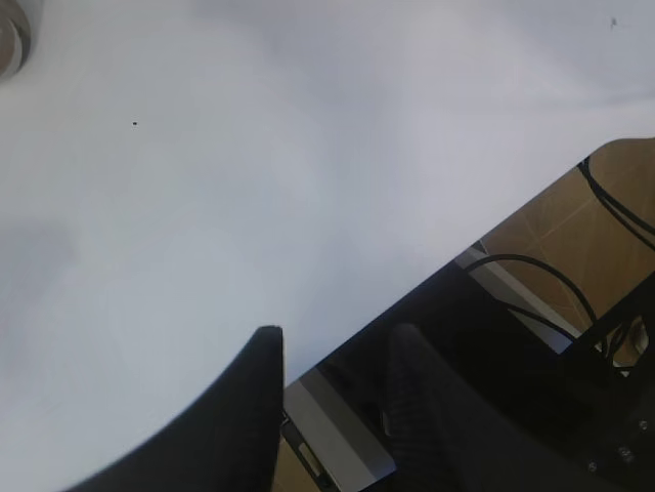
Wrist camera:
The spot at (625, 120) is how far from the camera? Approximately 38.7 centimeters.
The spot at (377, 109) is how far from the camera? Approximately 34.1 centimeters.
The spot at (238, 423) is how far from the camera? Approximately 7.8 centimeters.
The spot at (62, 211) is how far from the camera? Approximately 30.0 centimeters.
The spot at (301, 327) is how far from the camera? Approximately 34.0 centimeters.
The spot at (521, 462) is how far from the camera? Approximately 6.7 centimeters.
